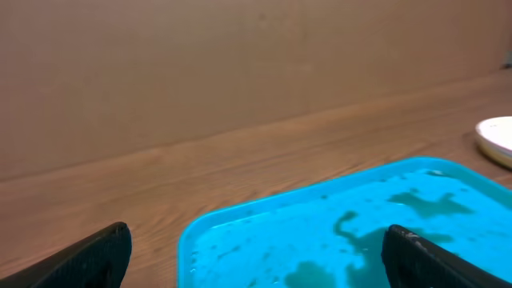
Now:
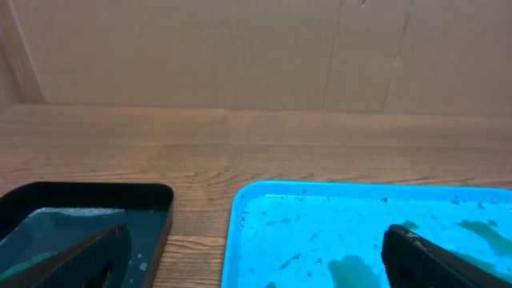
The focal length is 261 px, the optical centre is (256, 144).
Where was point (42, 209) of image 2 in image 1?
out of view
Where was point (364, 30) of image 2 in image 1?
[270, 44]
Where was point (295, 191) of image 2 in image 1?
[241, 215]
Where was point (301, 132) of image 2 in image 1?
[237, 152]
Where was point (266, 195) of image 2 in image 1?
[213, 227]
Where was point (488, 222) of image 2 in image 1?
[411, 190]
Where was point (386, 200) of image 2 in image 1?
[325, 197]
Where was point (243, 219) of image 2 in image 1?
[194, 261]
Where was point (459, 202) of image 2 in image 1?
[385, 179]
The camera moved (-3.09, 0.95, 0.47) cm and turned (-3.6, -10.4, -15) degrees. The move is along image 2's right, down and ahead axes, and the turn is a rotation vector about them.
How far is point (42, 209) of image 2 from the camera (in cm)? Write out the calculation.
In image 1: out of view, so can't triangulate
Depth by eye ≈ 30.6 cm
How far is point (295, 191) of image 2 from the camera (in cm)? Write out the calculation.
In image 1: (241, 215)
Lens distortion: small
Without the rotation = (241, 215) rotated by (3.6, 10.4, 15) degrees = (272, 198)
Shift in x = 272 - 295 = -23 px
Pixels from centre = 272 - 256 = 16 px
Depth = (focal length · move right - pixels from centre · move ahead) / shift = (261 · (-3.09) - 16 · 0.47) / (-23) = (-806.49 - 7.52) / (-23) = -814.01 / (-23) = 35.4 cm
